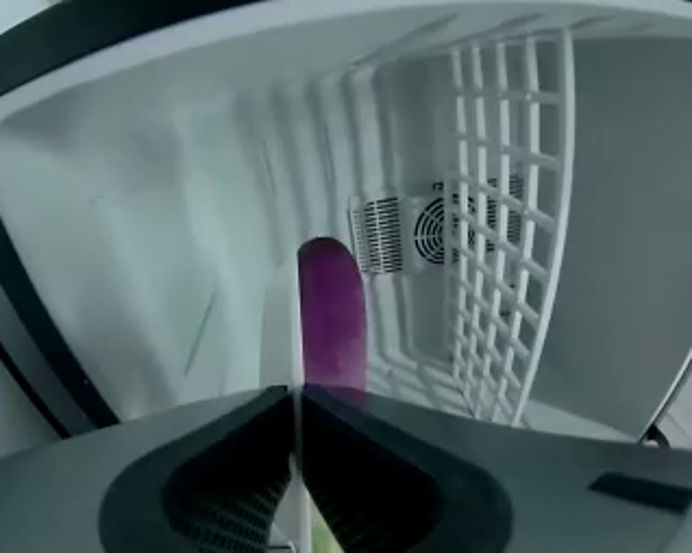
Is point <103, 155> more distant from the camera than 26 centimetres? No
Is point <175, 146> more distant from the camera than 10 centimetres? Yes
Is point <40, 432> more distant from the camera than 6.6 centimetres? Yes
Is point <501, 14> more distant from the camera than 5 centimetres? Yes
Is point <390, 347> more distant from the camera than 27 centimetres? Yes
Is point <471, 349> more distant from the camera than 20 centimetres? Yes
